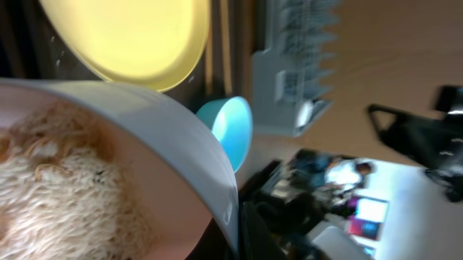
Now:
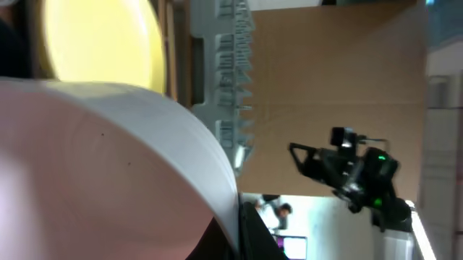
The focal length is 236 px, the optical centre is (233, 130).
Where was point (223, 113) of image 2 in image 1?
[287, 63]
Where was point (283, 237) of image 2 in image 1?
[358, 198]
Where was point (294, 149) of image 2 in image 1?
[376, 113]
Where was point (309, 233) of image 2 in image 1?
[393, 198]
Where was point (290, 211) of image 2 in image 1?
[373, 171]
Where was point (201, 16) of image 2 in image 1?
out of view
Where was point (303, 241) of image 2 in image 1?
[383, 205]
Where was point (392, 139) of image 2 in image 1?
out of view
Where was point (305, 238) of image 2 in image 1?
[387, 202]
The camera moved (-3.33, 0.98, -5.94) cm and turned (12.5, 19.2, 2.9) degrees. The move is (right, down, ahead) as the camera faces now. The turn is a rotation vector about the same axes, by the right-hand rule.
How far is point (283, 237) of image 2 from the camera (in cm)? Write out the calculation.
Same point in image 1: (358, 198)
Lens distortion: small
With the camera's turn undone = (358, 198) rotated by (-12.5, -19.2, -2.9) degrees = (279, 242)
Parallax in y = 242 - 237 = 5 px, too small to triangulate
Depth by eye ≈ 304.8 cm
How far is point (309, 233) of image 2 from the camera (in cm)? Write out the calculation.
Same point in image 1: (393, 198)
Lens distortion: small
With the camera's turn undone = (393, 198) rotated by (-12.5, -19.2, -2.9) degrees = (308, 237)
Parallax in y = 237 - 233 = 4 px, too small to triangulate
Depth by eye ≈ 310.4 cm
